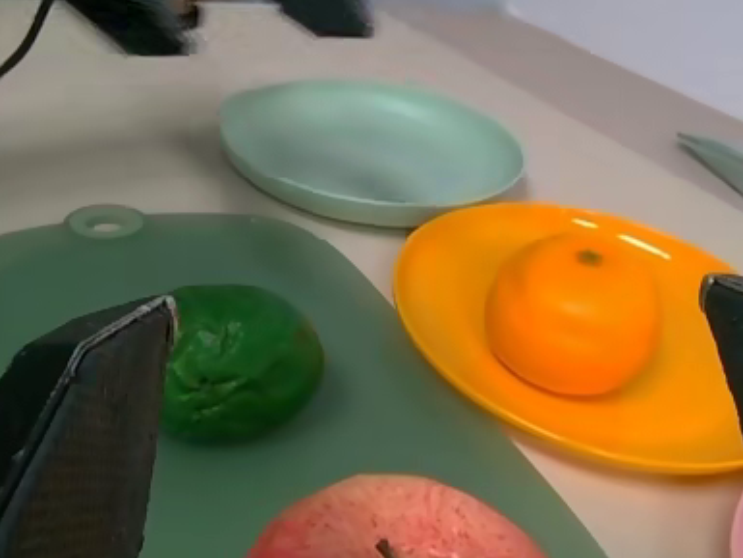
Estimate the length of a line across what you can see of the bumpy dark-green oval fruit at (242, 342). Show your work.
True size ≈ 5.4 cm
Edges: (242, 286), (242, 439)
Size in the image = 439 - 286 = 153 px
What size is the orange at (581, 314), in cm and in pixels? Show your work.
True size ≈ 7.3 cm
Edges: (487, 314), (660, 314)
Size in the image = 660 - 487 = 173 px
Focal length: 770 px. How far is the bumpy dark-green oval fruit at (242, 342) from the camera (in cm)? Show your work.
Distance = focal length * true size / size in the image = 770 * 5.4 / 153 = 27.2 cm
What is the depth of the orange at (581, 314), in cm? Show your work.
Distance = focal length * true size / size in the image = 770 * 7.3 / 173 = 32.5 cm
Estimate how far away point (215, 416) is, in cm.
25.8
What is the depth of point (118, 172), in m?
0.436
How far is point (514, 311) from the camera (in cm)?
32.0
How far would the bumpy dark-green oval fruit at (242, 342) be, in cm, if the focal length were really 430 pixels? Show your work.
Distance = focal length * true size / size in the image = 430 * 5.4 / 153 = 15.2 cm
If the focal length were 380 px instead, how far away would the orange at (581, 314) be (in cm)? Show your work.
Distance = focal length * true size / size in the image = 380 * 7.3 / 173 = 16.0 cm
